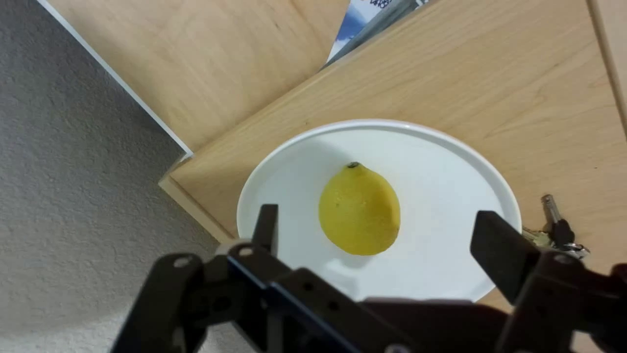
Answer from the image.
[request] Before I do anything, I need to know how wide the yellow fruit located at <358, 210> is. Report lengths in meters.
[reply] Looks like 0.070 m.
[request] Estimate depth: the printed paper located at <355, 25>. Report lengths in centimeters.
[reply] Somewhere near 28.6 cm.
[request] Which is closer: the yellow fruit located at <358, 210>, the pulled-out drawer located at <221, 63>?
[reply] the yellow fruit
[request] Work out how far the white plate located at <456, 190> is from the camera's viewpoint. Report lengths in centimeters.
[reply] The white plate located at <456, 190> sits about 30.9 cm away.
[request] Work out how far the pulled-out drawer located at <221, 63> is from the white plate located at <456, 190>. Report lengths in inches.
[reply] 9.3 in or so.
